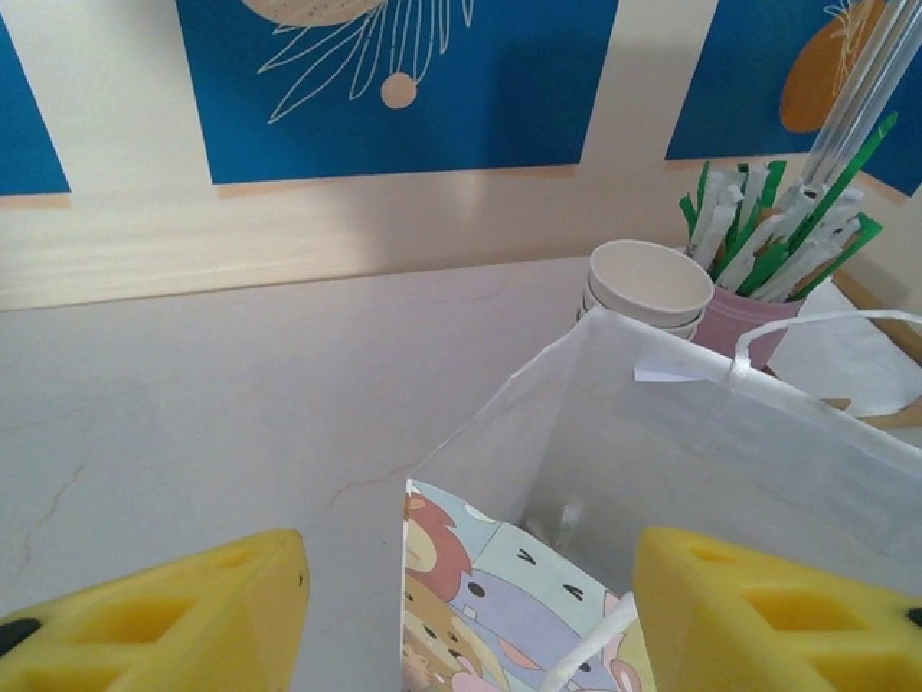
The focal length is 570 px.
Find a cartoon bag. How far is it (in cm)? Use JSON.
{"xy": [628, 428], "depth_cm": 25.3}
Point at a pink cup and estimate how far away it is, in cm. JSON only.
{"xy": [731, 316], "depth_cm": 46.6}
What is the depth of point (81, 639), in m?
0.061
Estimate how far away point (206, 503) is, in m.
0.443
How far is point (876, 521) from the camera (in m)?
0.205
